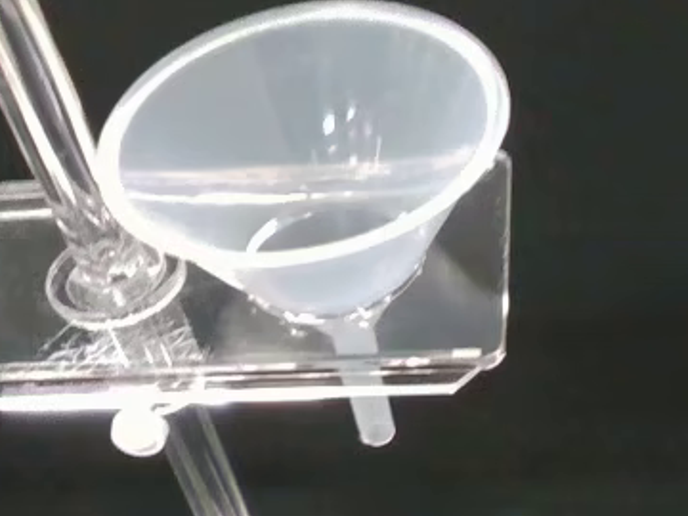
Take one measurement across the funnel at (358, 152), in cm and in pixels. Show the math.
Real size ≈ 7.6 cm
Edges: (238, 288), (465, 32)
Size in pixels = sqrt((465 - 238)^2 + (288 - 32)^2) = 342 px
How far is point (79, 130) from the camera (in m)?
0.267
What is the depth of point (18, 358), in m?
0.278
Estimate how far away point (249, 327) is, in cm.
27.4
